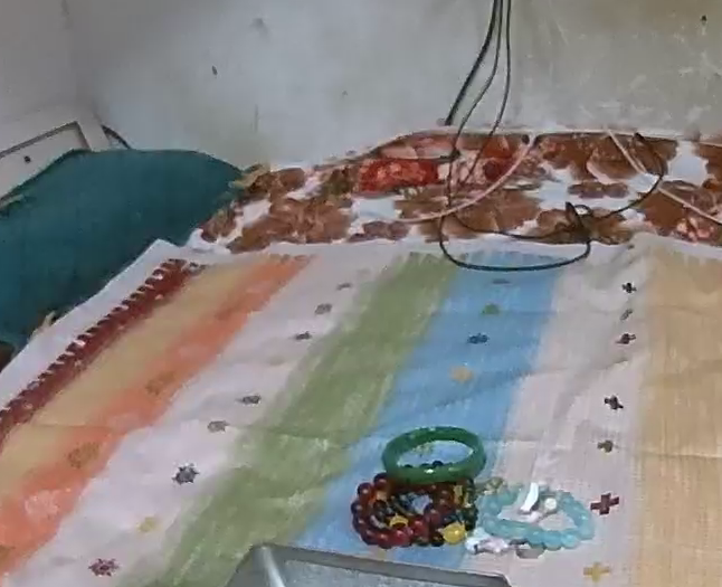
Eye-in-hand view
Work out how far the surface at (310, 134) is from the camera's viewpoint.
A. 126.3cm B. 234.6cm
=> A
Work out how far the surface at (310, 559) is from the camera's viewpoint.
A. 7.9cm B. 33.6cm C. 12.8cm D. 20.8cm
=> B
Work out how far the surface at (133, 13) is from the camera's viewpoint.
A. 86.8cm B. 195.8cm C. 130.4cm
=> C
